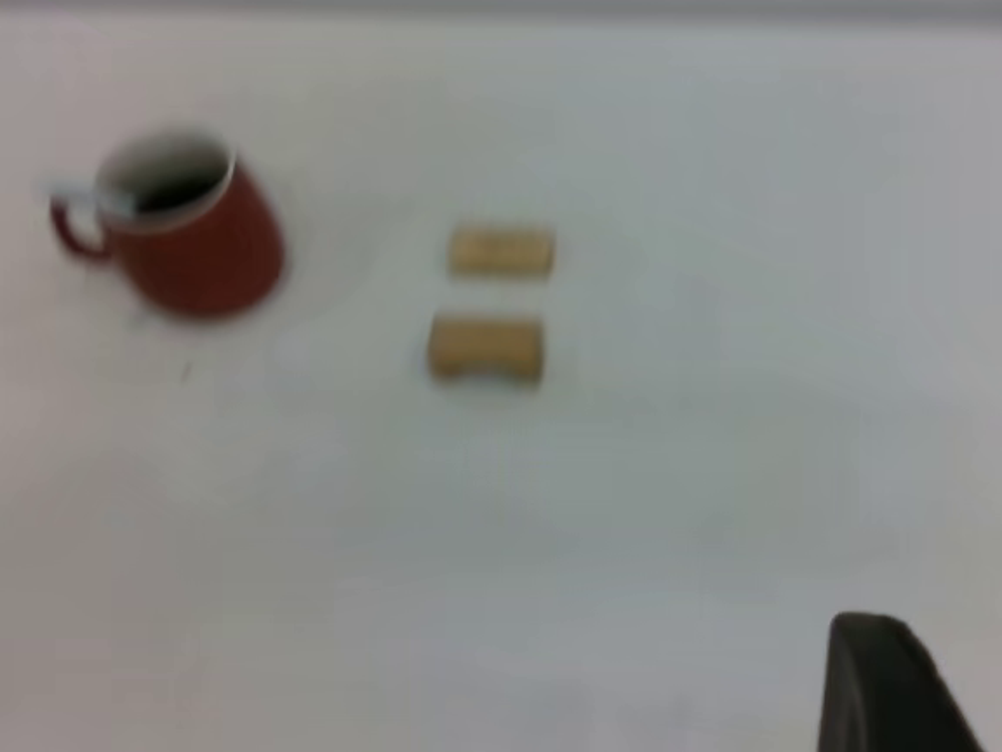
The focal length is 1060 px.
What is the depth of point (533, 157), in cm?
72.2
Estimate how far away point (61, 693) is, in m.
0.523
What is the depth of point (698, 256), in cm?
67.0
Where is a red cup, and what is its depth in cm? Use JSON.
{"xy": [187, 221], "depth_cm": 56.9}
